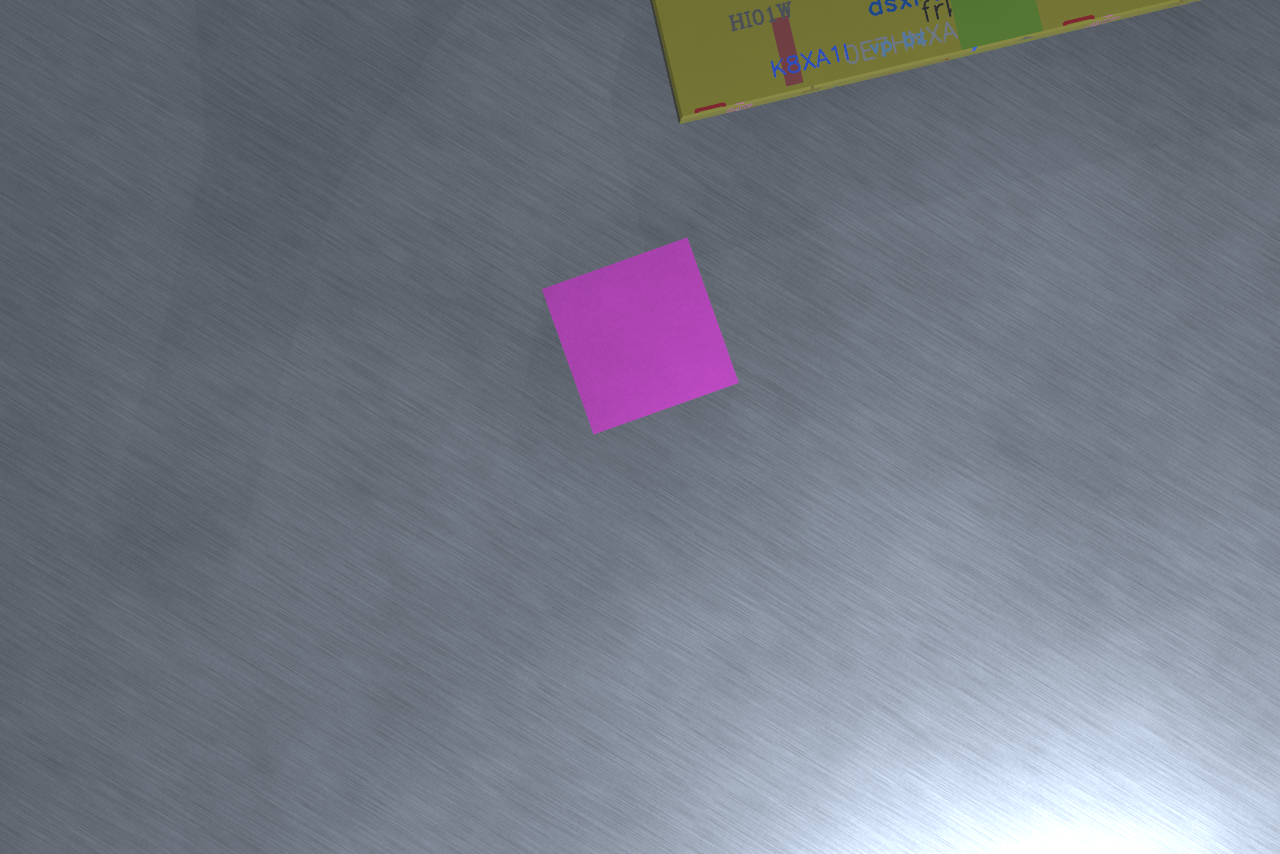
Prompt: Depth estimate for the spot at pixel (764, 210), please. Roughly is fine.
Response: Roughly 108 centimetres

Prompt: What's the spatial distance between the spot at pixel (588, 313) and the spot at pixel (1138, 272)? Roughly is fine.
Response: Roughly 16 centimetres

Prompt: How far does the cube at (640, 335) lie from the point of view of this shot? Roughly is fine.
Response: Roughly 104 centimetres

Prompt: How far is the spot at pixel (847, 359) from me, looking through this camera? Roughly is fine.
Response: Roughly 108 centimetres

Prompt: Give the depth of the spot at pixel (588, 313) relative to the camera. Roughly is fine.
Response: Roughly 104 centimetres

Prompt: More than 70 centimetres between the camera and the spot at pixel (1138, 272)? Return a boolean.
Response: True

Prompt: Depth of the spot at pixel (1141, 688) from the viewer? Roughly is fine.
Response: Roughly 108 centimetres

